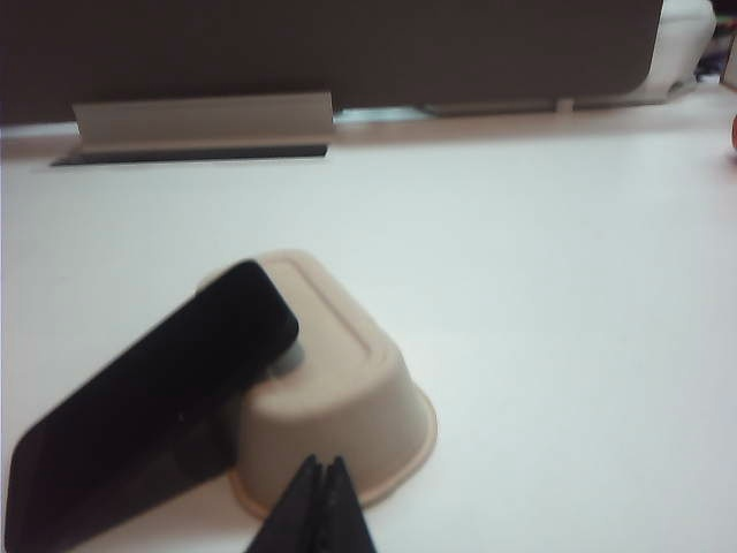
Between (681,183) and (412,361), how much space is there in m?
0.359

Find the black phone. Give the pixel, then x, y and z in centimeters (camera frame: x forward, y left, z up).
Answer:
[144,402], at (25.9, 11.4, -6.3)

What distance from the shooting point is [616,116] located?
694 millimetres

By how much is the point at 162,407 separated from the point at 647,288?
1.065 feet

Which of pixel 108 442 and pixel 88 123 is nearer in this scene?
pixel 108 442

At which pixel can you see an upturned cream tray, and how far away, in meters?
(334, 393), 0.242 meters

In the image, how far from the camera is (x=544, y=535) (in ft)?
0.754

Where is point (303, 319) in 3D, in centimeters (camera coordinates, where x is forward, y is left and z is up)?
(29.1, 4.0, -2.5)

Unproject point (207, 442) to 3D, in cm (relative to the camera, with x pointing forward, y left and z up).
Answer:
(28.5, 9.1, -9.1)

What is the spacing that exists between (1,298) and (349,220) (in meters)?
0.295

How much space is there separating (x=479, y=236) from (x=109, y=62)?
0.588 m

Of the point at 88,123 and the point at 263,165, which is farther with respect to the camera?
the point at 88,123

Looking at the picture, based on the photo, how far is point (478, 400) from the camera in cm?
29.8

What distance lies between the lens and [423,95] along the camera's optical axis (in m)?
0.714

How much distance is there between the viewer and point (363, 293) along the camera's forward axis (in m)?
0.395

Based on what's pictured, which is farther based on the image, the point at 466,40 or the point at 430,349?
the point at 466,40

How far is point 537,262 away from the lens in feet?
1.358

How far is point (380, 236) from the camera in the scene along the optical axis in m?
0.466

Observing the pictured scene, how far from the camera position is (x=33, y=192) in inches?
24.18
